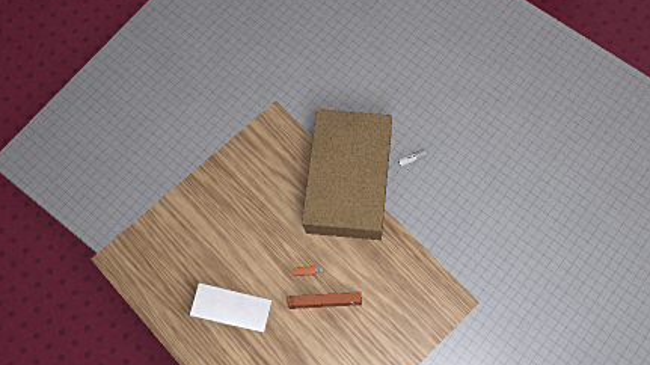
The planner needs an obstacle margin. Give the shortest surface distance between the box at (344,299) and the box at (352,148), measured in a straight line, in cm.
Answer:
9.3 cm
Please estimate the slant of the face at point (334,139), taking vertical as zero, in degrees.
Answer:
90°
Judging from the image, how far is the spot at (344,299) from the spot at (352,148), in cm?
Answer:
24.1 cm
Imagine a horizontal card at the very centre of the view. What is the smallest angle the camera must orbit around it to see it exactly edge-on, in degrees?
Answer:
72°
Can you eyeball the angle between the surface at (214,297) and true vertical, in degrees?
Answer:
74°
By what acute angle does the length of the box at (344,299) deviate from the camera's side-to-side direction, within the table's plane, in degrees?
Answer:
2°
